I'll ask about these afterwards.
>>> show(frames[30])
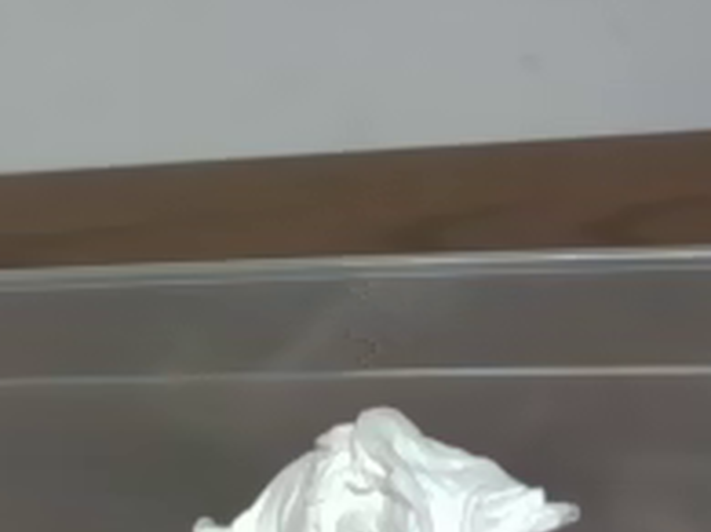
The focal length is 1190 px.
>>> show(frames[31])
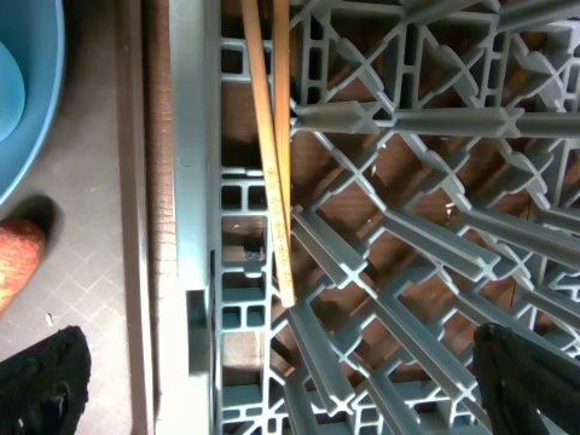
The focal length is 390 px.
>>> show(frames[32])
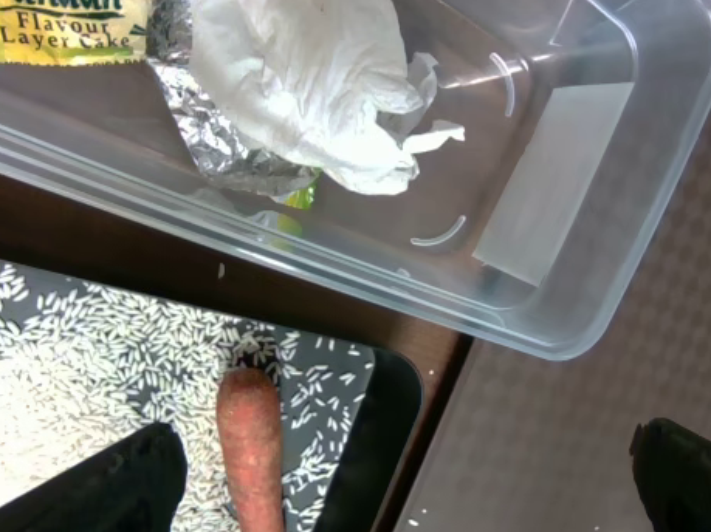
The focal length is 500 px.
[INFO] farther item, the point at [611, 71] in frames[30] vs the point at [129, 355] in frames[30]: The point at [611, 71] in frames[30].
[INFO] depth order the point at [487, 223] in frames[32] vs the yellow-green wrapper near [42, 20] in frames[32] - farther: The point at [487, 223] in frames[32].
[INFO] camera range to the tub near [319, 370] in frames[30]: 12.6 inches.
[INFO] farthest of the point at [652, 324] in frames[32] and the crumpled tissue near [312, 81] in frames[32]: The point at [652, 324] in frames[32].
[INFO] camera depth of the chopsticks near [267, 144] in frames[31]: 7.3 inches.
